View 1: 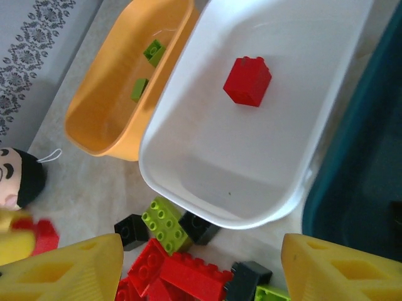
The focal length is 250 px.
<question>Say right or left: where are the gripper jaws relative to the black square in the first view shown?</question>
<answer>right</answer>
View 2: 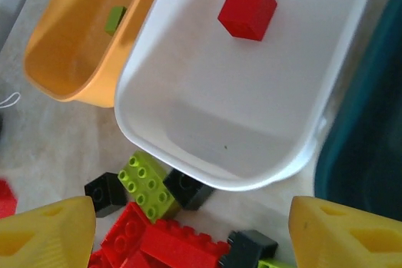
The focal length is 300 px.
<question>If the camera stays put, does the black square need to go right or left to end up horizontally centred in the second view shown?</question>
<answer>right</answer>
